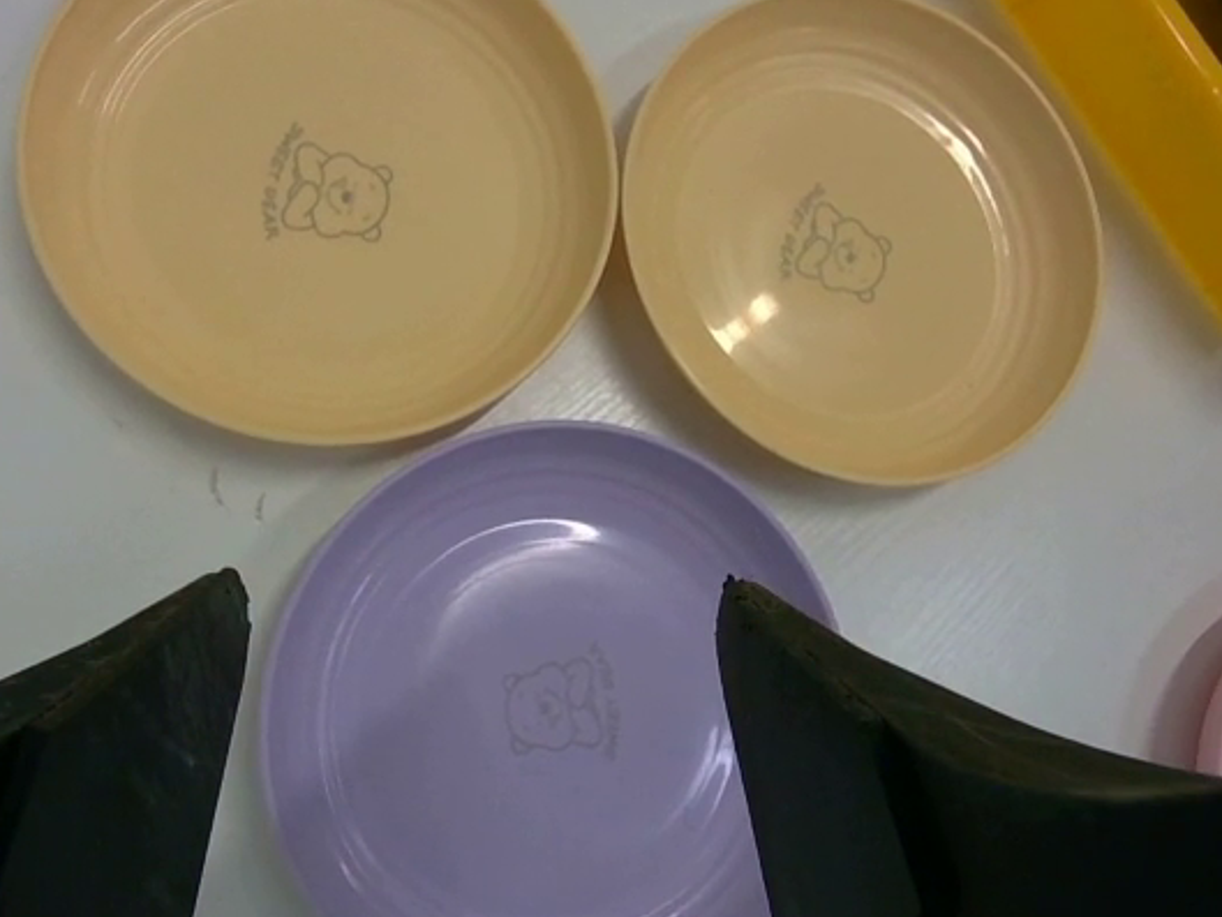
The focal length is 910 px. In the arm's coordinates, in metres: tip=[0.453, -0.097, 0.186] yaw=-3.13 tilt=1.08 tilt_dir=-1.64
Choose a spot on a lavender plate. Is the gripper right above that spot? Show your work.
Lavender plate: pixel (507, 800)
Where the gripper would land: (442, 641)
Gap right in the picture ≈ 0.022 m
Gap up in the picture ≈ -0.053 m
Picture right, in the arm's axes = (cos(yaw), sin(yaw)) = (cos(-3.13), sin(-3.13)) = (-1.000, -0.012)
Picture up, in the arm's axes = (-sin(yaw), cos(yaw)) = (0.012, -1.000)
Move = gap right × picture right + gap up × picture up = 0.022 × (-1.000, -0.012) + (-0.053) × (0.012, -1.000) = (-0.023, 0.053) m
Goal = tip + move = (0.453, -0.097) + (-0.023, 0.053) = (0.430, -0.044) m
Length of the move = √((-0.023)² + 0.053²) = 0.058 m
Lined up (within 0.02 m)? 0.058 ≥ 0.02, so no
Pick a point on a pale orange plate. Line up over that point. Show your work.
Pale orange plate: pixel (317, 165)
Where the gripper would land: (442, 641)
Gap right in the picture ≈ -0.047 m
Gap up in the picture ≈ 0.170 m
Picture right, in the arm's axes = (cos(yaw), sin(yaw)) = (cos(-3.13), sin(-3.13)) = (-1.000, -0.012)
Picture up, in the arm's axes = (-sin(yaw), cos(yaw)) = (0.012, -1.000)
Move = gap right × picture right + gap up × picture up = -0.047 × (-1.000, -0.012) + 0.170 × (0.012, -1.000) = (0.049, -0.169) m
Goal = tip + move = (0.453, -0.097) + (0.049, -0.169) = (0.502, -0.266) m
Length of the move = √(0.049² + (-0.169)²) = 0.176 m
Lined up before the move (within 0.02 m)? 0.176 ≥ 0.02, so no
